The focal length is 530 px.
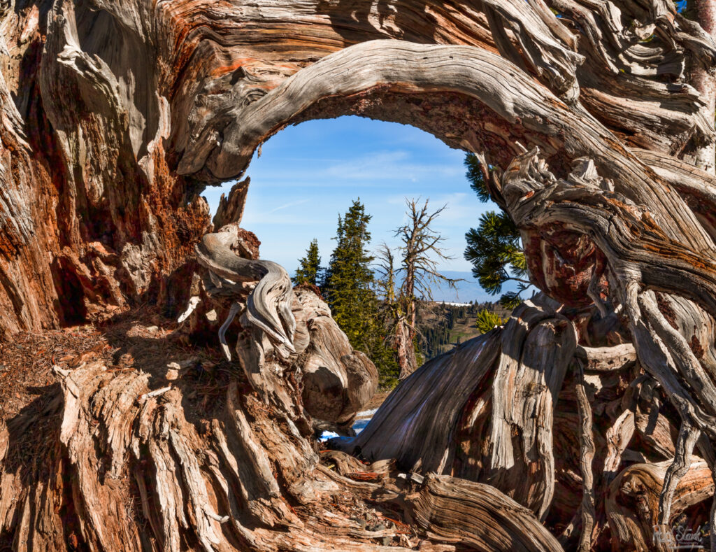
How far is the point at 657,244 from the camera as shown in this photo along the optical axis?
11.5 ft

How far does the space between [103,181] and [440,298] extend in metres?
17.3

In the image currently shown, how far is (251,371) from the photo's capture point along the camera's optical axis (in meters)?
4.09

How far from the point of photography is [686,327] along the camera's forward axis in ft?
14.4

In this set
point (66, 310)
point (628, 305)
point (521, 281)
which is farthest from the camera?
point (521, 281)

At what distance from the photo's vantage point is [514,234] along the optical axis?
435 inches

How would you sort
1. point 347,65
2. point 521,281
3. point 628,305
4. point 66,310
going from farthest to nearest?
point 521,281, point 66,310, point 347,65, point 628,305

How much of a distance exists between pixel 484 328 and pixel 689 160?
17.4 feet

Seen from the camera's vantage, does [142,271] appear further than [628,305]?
Yes

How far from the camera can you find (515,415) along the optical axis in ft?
14.2

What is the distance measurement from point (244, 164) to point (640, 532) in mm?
4407

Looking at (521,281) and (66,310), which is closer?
(66,310)

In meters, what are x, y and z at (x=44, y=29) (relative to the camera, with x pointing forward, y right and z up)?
(5.57, -3.28, 2.58)

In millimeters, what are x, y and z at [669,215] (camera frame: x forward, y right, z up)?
(4617, 2699, 521)

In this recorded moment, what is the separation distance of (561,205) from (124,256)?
163 inches

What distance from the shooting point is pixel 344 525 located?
3896mm

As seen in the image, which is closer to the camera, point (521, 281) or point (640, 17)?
point (640, 17)

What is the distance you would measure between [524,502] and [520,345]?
1281 mm

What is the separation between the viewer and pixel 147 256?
5.43m

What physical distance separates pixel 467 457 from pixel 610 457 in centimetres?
113

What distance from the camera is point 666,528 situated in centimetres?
346

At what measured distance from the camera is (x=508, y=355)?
4.61 meters

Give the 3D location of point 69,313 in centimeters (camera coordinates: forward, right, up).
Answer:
(579, -313, -40)
